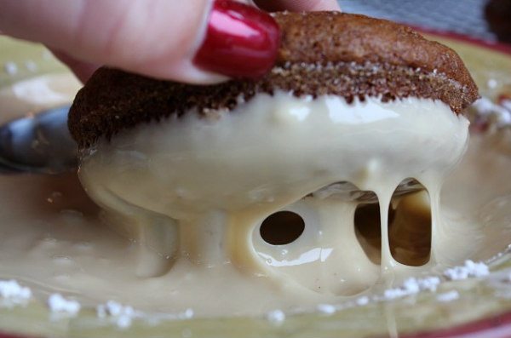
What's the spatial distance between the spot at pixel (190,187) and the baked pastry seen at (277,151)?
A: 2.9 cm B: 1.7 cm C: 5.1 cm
B

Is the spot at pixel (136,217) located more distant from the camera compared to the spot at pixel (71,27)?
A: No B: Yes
B

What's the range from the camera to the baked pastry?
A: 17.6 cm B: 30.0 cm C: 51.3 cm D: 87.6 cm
A

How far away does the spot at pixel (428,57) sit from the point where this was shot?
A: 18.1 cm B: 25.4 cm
A

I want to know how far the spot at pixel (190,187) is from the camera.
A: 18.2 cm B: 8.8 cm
A

